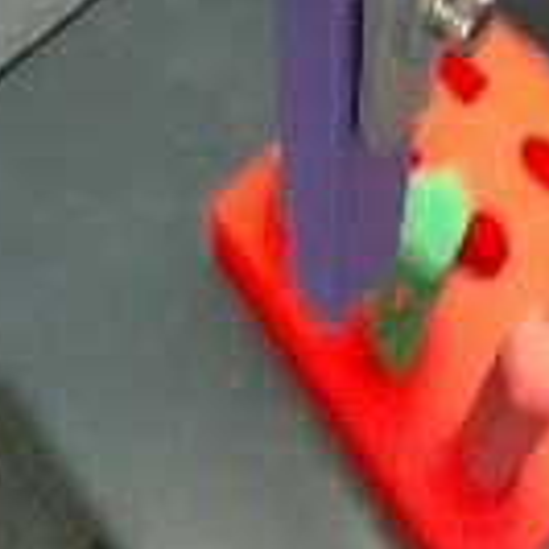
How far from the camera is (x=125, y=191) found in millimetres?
464

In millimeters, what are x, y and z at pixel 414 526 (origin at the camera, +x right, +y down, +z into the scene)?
(74, 98, 343)

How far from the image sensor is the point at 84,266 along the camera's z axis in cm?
44.5

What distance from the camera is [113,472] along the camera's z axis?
39.5cm

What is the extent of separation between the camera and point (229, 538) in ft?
1.245

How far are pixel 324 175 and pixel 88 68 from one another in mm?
392

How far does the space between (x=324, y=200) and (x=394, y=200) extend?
1.34 inches

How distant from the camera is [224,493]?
0.389 meters

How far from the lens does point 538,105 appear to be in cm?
41.6

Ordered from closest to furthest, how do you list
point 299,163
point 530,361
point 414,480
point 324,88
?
point 324,88
point 299,163
point 530,361
point 414,480

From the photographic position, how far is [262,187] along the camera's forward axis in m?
0.401

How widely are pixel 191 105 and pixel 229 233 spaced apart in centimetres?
13.0

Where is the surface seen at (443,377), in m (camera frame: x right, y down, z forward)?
(0.093, 0.042, 0.354)

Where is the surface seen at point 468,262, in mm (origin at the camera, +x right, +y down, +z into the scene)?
(128, -6, 420)

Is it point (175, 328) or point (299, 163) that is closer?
point (299, 163)

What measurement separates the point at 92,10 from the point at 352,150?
16.88 inches

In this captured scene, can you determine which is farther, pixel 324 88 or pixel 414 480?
pixel 414 480

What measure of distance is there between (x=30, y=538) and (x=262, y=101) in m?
0.267

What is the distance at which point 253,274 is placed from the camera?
0.389m

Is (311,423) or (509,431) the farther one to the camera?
(311,423)

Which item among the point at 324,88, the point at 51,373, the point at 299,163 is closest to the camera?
the point at 324,88

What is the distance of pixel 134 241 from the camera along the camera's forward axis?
44.9 cm

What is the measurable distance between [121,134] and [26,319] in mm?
121
